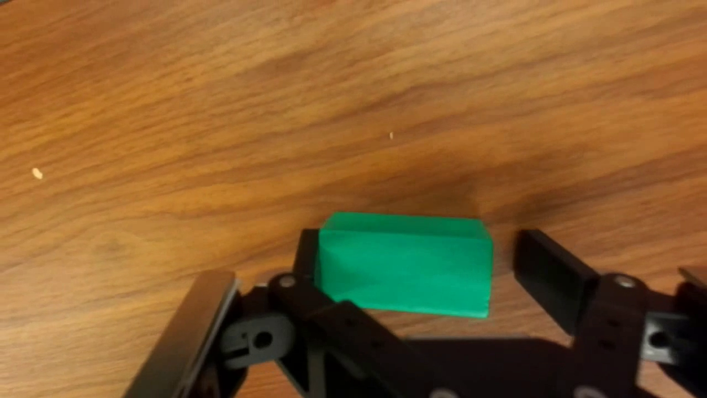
> What's the distance to the green block at pixel (405, 274) from the camera position (inches)?
approximately 5.8 inches
> Which is nearer to us in this shot, the spot at pixel (476, 298) or the spot at pixel (416, 372)?
the spot at pixel (416, 372)
> If I'm looking through this camera, how far away is the spot at pixel (502, 151) (inches)?
approximately 6.1 inches
> I'd like the distance from the camera to the spot at pixel (275, 215). Report lengths in inches.
approximately 7.0 inches
